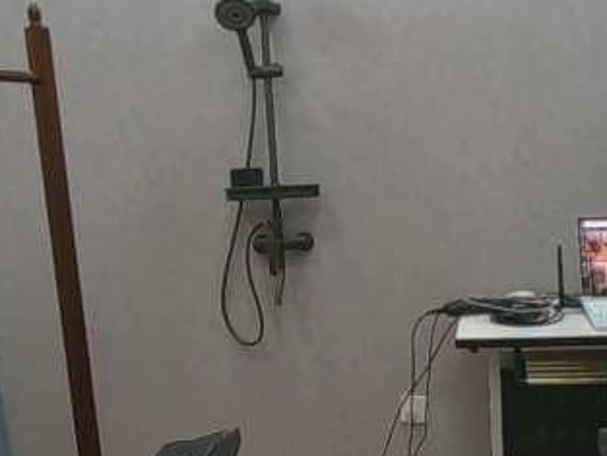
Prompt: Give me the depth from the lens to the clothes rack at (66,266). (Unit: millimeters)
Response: 1726 mm

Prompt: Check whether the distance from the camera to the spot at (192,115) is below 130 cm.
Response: nope

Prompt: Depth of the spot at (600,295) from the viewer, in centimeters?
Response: 199.0 cm

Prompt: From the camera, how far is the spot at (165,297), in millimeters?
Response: 2572 mm

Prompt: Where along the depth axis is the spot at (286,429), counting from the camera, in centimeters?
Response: 251.0 cm

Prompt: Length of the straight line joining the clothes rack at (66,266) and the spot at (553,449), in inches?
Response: 55.1 in

